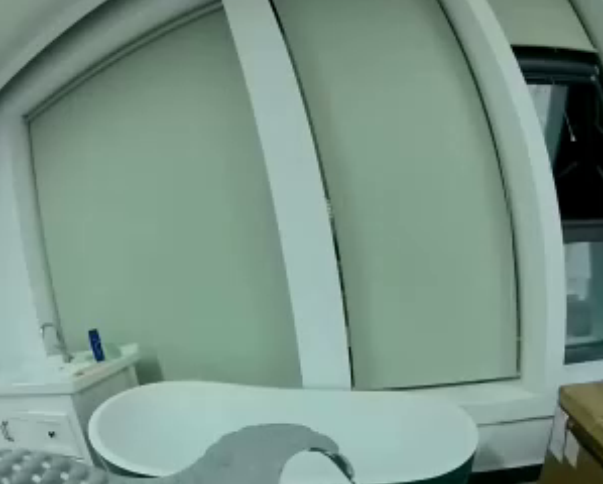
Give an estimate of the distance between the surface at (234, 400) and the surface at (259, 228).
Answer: Straight line: 2.4 feet.
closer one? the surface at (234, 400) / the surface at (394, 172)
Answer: The closer one is the surface at (234, 400).
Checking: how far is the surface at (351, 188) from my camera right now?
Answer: About 4.2 feet.
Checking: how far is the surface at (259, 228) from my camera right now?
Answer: Its depth is about 4.4 feet.
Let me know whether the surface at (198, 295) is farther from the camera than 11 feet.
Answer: No
